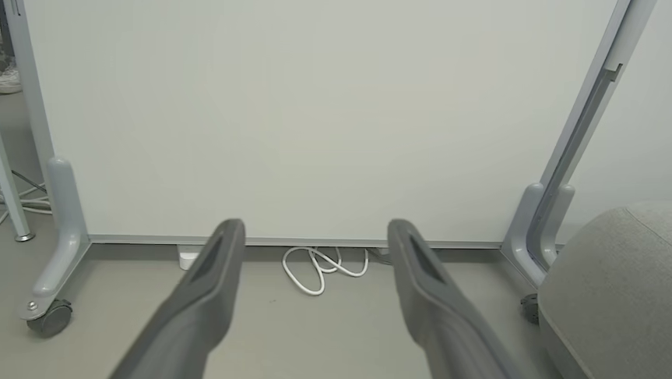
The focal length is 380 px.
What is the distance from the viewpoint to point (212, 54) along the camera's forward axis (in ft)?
2.013

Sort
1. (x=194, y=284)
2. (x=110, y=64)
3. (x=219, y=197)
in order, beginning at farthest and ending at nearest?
(x=219, y=197)
(x=110, y=64)
(x=194, y=284)

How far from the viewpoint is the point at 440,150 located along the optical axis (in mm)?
759

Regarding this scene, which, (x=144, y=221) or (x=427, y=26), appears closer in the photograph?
(x=427, y=26)

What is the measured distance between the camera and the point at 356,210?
804 mm

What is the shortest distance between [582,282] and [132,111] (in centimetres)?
77.5

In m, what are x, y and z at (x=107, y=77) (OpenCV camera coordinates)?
(-0.368, -0.181, 0.606)

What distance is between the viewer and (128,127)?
65.0cm

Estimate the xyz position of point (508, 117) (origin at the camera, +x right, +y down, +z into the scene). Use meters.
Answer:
(0.335, -0.140, 0.746)

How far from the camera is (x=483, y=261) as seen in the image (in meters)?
0.961

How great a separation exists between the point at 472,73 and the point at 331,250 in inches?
19.47

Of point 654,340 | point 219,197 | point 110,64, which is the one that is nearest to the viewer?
point 654,340

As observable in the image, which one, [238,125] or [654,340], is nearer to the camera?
[654,340]

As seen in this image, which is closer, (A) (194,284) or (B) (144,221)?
(A) (194,284)

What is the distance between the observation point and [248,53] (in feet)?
2.036

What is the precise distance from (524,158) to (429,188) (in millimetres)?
206

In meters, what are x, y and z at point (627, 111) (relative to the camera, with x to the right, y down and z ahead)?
(0.592, -0.158, 0.772)

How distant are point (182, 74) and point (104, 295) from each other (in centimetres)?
44.7

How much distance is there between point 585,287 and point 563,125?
1.157ft

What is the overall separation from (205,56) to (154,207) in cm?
31.2

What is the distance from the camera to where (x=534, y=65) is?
27.61 inches

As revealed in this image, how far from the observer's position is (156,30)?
0.583 metres

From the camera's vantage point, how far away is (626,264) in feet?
1.681
